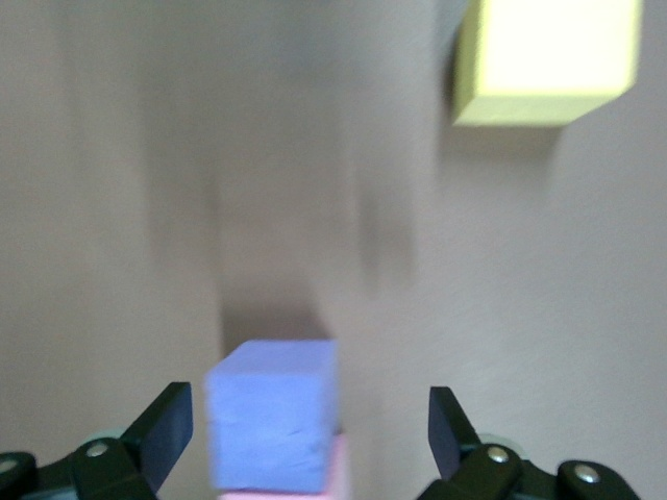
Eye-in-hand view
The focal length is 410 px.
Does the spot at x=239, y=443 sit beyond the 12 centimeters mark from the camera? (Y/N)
Y.

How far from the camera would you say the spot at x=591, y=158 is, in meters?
0.228 meters.

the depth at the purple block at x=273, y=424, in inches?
7.5 inches.

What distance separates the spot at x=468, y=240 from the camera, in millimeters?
240 millimeters.

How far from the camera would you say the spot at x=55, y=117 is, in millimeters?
262 millimeters.

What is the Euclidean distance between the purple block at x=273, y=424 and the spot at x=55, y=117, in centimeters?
24.1 centimeters.

